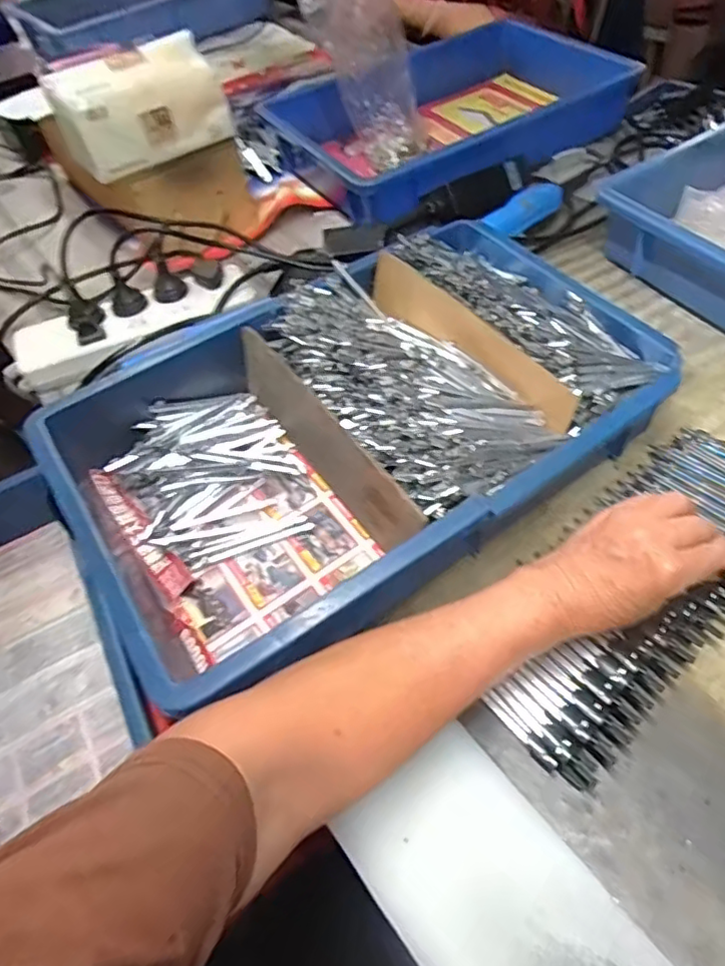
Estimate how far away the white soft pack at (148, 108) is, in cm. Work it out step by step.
Opposite edges: (62, 135), (218, 78)
Real size ≈ 17.1 cm
Apparent size = sqrt((218 - 62)^2 + (135 - 78)^2) = 166 px
Focal length ≈ 610 px
Distance = focal length * real size / apparent size = 610 * 17.1 / 166 = 62.8 cm
